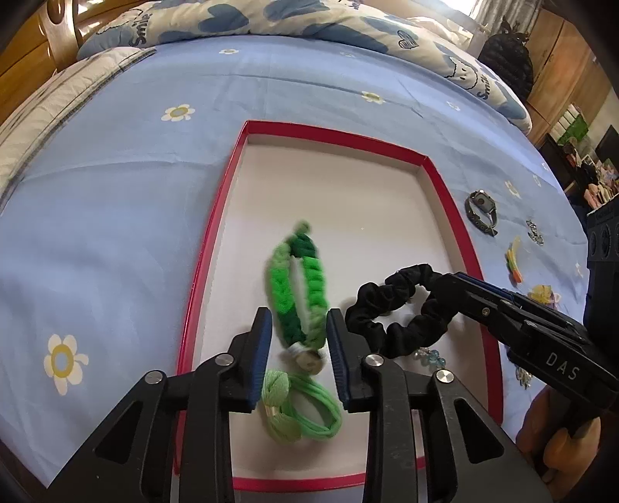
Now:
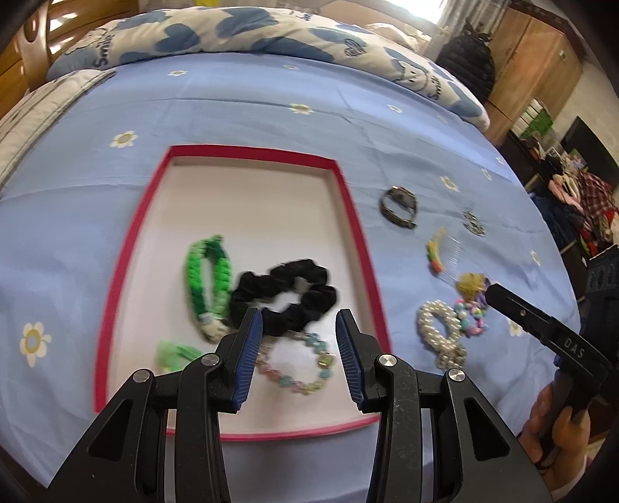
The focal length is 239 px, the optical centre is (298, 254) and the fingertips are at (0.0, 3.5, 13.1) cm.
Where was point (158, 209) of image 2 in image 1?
[235, 193]
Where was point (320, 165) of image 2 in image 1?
[411, 159]
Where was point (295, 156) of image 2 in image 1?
[385, 146]
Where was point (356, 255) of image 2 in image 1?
[462, 262]
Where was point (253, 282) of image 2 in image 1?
[378, 294]
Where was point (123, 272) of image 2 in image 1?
[205, 275]
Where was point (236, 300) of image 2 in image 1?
[359, 318]
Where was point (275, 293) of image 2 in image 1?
[398, 306]
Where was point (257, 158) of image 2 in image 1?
[343, 144]
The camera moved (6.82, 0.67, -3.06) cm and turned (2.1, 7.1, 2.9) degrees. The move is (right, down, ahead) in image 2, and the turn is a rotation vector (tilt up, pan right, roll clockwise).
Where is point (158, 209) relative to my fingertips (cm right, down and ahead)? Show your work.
Match in image 1: (235, 193)
Lens distortion: too large to triangulate
Estimated depth ≈ 21.4 cm
Right of the camera ≈ -14.6 cm
Down from the camera ≈ -4.7 cm
Offset = (right, down, depth) - fingertips = (-14.6, -4.7, 21.4) - (0.0, 3.5, 13.1) = (-14.6, -8.2, 8.3) cm
Between the fingers? no
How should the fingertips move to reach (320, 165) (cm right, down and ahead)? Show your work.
Match in image 1: (411, 159)
Lens distortion: too large to triangulate
Estimated depth ≈ 29.0 cm
Right of the camera ≈ 2.8 cm
Down from the camera ≈ -11.4 cm
Offset = (right, down, depth) - fingertips = (2.8, -11.4, 29.0) - (0.0, 3.5, 13.1) = (2.8, -14.9, 15.9) cm
Between the fingers? no
